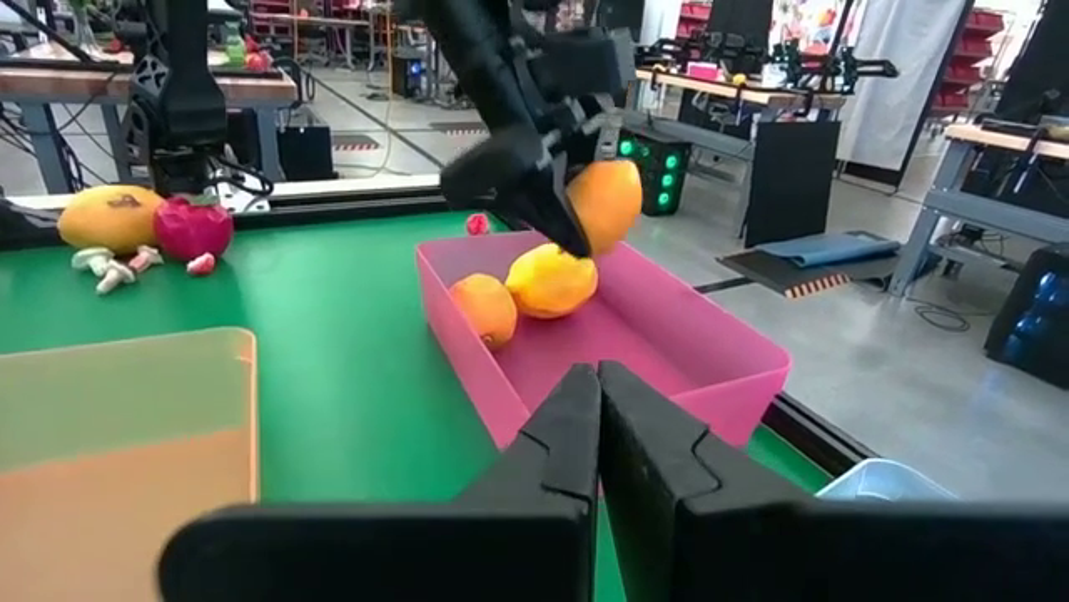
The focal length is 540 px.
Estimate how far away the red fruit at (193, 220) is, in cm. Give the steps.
True span ≈ 5.8 cm
Edge pixels: (193, 199), (193, 258)
Span in the image = 258 - 199 = 59 px
Depth = focal length · true span / span in the image = 540 · 5.8 / 59 = 53.1 cm
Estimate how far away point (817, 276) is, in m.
2.804
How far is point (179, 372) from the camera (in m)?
0.307
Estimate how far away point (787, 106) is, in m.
3.158
